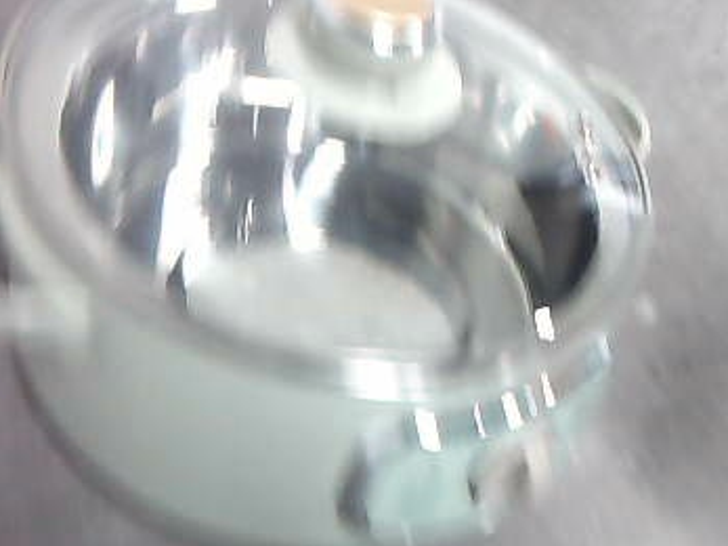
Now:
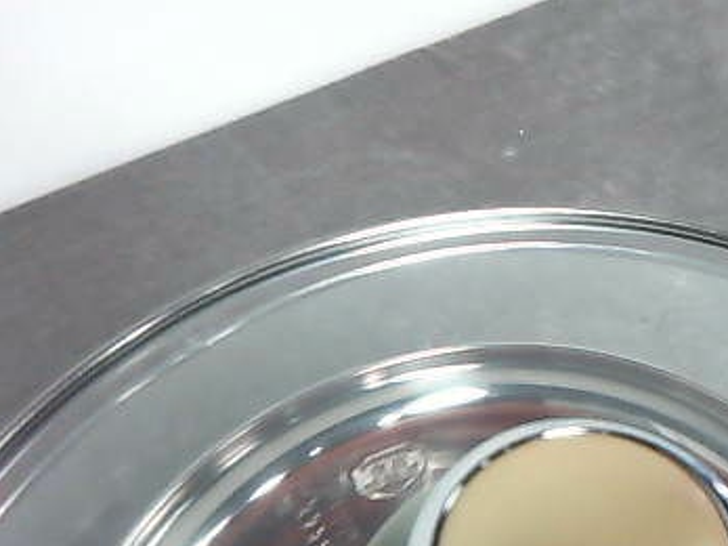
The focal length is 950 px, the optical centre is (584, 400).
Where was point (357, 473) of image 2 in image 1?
out of view
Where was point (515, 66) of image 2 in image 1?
out of view
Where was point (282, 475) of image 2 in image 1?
out of view
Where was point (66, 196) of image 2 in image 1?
out of view
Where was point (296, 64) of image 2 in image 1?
out of view
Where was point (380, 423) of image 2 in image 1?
out of view
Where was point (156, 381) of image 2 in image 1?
out of view
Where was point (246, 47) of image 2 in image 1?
out of view
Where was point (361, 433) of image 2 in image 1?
out of view
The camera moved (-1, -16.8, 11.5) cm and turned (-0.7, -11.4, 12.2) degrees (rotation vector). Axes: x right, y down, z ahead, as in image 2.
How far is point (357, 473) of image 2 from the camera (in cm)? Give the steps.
In image 1: out of view, so can't triangulate
Depth by eye ~ 19.1 cm
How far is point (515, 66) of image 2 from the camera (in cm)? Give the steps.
In image 1: out of view, so can't triangulate
Depth by eye ~ 67.4 cm
